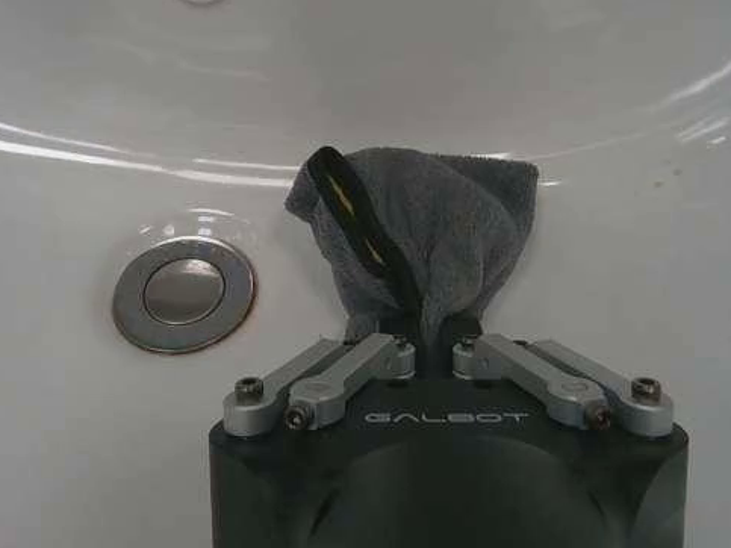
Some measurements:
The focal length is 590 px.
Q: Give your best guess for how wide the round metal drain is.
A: 60 mm
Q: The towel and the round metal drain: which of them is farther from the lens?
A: the round metal drain
